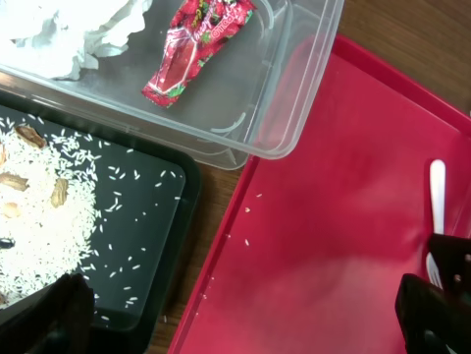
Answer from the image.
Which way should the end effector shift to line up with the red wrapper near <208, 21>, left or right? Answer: Left, judging by the image.
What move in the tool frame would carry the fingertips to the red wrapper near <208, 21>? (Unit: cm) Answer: Move the gripper 3.3 centimetres left, 7.3 centimetres up and 25.3 centimetres forward.
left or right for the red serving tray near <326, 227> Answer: Right.
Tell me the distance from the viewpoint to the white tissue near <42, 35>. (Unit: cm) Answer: Roughly 25.1 centimetres.
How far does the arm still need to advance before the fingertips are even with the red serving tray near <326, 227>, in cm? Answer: The red serving tray near <326, 227>: 21.8 centimetres.
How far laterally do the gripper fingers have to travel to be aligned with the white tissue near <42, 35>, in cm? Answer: That's 16.1 centimetres left.
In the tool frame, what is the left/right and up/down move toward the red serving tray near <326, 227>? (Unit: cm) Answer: Go 8.8 centimetres right and 12.9 centimetres down.
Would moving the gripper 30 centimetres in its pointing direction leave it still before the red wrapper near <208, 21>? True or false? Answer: False.
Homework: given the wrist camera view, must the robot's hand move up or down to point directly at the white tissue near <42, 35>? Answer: Up, in the image.
